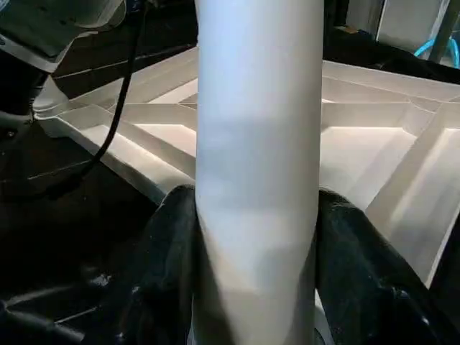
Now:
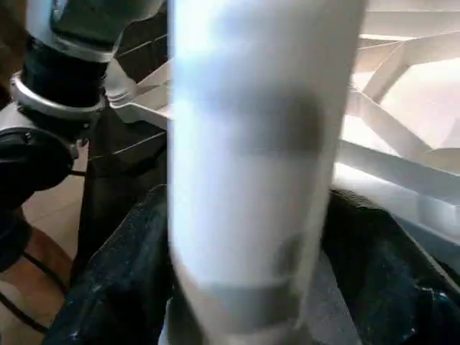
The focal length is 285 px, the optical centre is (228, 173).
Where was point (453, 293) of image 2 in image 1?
on the gripper
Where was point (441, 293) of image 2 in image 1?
on the gripper
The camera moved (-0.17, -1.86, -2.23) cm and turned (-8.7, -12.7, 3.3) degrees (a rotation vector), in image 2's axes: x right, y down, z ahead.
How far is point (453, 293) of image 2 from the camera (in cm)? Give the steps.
Match in image 1: it moves with the camera, so can't triangulate
Depth by eye ≈ 5.4 cm
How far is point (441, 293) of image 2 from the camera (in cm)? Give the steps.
Match in image 1: it moves with the camera, so can't triangulate
Depth by eye ≈ 5.3 cm
